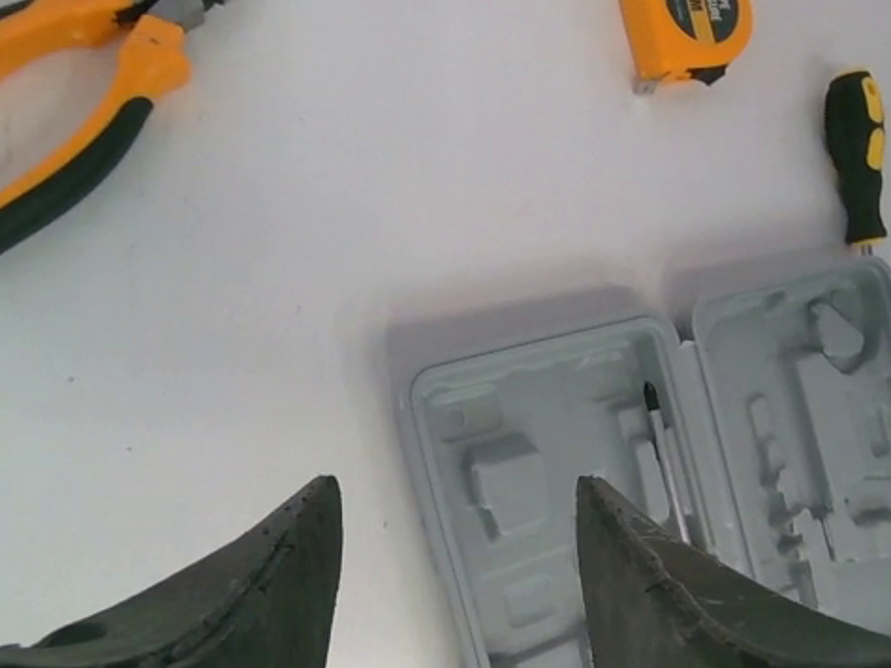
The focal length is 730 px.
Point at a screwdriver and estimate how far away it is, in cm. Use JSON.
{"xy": [852, 96], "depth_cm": 34.5}
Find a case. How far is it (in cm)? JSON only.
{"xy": [820, 473], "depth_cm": 32.8}
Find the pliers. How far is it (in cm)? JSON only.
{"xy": [158, 0], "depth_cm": 24.2}
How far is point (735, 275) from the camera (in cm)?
33.7
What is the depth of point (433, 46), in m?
0.293
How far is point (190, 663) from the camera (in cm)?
6.9
